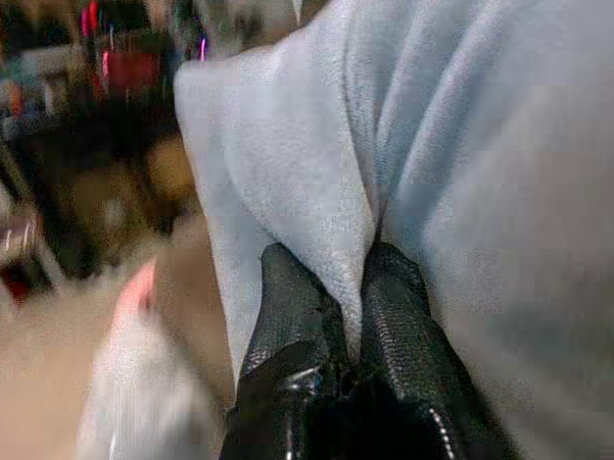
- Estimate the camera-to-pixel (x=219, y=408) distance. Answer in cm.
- Around 39.4 centimetres.
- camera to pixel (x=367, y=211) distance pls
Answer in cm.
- Around 8.2 centimetres.
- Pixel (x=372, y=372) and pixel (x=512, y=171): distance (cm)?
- Around 3.9 centimetres.
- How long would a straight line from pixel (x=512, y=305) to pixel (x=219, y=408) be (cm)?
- Around 38.1 centimetres.
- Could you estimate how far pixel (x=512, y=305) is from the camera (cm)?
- Around 6.7 centimetres.
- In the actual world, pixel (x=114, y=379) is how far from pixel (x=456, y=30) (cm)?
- Around 45.7 centimetres.
